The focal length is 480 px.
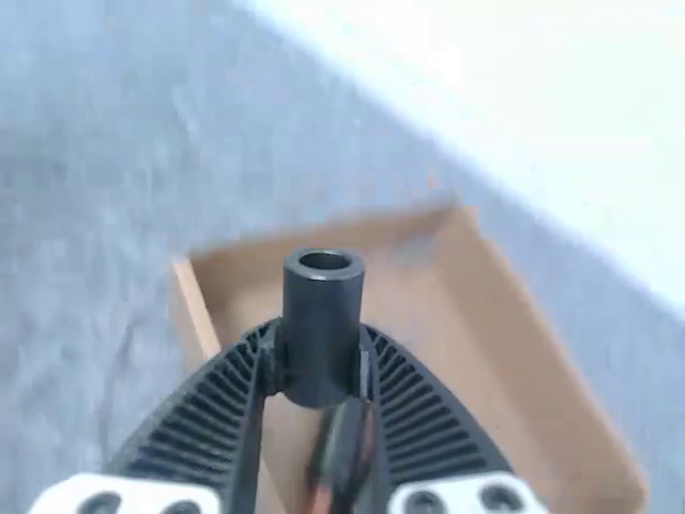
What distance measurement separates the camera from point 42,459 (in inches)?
8.02

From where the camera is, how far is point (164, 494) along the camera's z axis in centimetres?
7.2

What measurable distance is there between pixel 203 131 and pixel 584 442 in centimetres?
33.3

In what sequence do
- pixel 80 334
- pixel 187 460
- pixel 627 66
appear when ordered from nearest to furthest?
1. pixel 187 460
2. pixel 80 334
3. pixel 627 66

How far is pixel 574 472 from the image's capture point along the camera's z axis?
0.27 m

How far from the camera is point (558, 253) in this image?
435 mm

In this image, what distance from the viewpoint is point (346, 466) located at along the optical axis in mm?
215

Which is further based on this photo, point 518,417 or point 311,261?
point 518,417

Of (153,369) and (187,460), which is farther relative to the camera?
(153,369)

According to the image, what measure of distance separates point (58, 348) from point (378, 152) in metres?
0.30

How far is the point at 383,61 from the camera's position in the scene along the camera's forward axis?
47.3 centimetres

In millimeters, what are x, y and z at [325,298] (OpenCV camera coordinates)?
(-3, 11, 113)

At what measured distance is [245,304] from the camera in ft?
0.93

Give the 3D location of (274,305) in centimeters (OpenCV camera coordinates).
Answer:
(-3.8, 3.1, 28.9)

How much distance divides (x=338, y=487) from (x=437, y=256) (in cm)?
18.9

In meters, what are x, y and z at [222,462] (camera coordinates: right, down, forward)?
(-0.020, 0.036, 0.085)

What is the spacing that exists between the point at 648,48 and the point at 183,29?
38.7 cm

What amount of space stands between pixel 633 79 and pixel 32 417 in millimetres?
429

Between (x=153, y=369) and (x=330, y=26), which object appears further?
(x=330, y=26)

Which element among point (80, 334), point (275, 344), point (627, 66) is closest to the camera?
point (275, 344)

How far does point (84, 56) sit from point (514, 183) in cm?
38.0

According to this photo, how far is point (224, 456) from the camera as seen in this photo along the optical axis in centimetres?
8.5

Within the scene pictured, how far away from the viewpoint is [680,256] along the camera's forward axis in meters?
0.42
